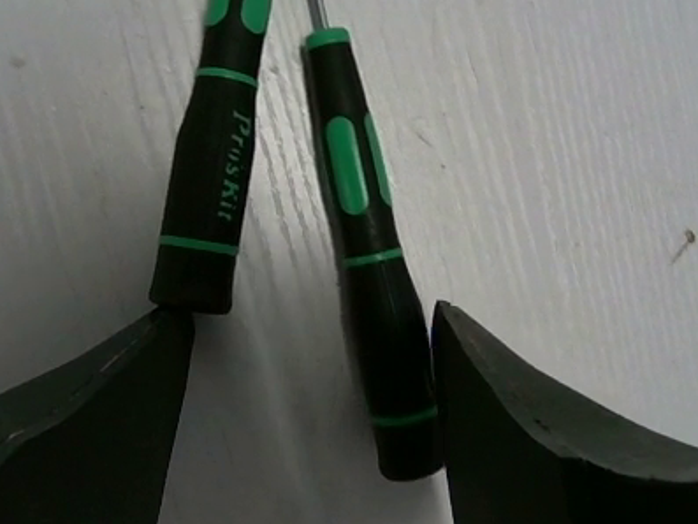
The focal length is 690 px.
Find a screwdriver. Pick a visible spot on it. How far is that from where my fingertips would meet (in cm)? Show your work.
Where the fingertips would meet: pixel (308, 322), depth ≈ 14.9 cm
Screwdriver: pixel (385, 327), depth ≈ 14.6 cm
Forward = object depth - fingertip depth = 14.6 - 14.9 = -0.3 cm
Right of the fingertips ≈ 1.6 cm
Down from the fingertips ≈ 0.1 cm
Straight-line distance = √(forward² + right² + down²) = √((-0.3)² + 1.6² + 0.1²) = 1.6 cm
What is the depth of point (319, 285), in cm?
15.7
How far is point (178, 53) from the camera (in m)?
0.148
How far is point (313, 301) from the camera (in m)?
0.157
